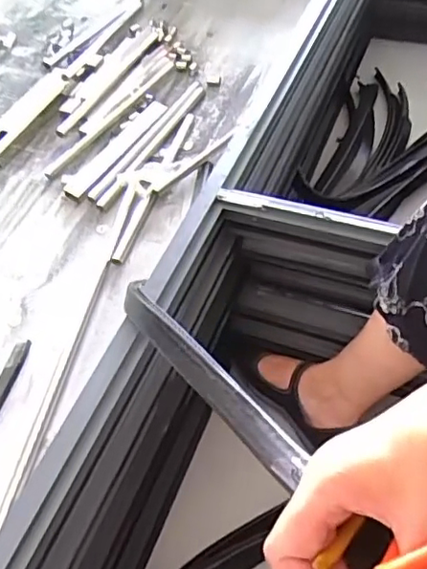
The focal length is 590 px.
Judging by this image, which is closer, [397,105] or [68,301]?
[68,301]

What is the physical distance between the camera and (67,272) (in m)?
1.142

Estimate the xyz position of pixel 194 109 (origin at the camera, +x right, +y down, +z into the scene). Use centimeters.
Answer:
(-4.4, -42.2, 139.4)

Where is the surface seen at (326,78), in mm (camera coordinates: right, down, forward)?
(233, -422, 1174)

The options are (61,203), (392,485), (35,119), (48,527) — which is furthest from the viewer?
(35,119)

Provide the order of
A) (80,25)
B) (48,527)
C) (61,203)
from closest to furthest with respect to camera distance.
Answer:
1. (48,527)
2. (61,203)
3. (80,25)

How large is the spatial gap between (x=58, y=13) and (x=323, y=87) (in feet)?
3.130

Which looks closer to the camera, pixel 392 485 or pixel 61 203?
pixel 392 485

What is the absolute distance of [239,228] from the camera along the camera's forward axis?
0.797m

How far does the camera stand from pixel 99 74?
149.3cm

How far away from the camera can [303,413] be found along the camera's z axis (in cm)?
81.6

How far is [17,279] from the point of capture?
114.6 cm

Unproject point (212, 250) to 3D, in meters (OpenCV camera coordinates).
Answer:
(-0.001, -0.048, 0.800)

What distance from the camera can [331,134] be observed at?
1.253m

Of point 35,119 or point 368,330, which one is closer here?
point 368,330

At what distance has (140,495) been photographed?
0.719 m

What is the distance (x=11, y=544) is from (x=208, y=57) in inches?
50.84

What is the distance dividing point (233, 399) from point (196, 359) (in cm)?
6.2

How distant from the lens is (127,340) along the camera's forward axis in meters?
0.648

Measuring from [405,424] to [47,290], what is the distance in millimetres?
928

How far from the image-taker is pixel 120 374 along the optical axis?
0.645 metres

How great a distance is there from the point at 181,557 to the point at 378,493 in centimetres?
64.8

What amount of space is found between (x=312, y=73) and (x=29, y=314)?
0.708m
